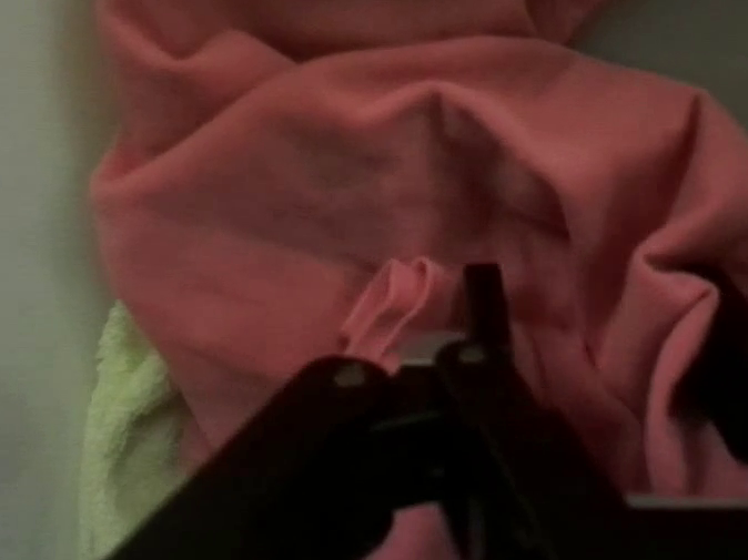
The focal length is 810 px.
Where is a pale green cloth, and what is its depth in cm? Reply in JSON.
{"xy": [128, 434], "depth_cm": 19.7}
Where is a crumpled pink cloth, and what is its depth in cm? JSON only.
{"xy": [355, 148], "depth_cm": 15.5}
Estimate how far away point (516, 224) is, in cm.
16.2
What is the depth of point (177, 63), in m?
0.15
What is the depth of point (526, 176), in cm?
15.4
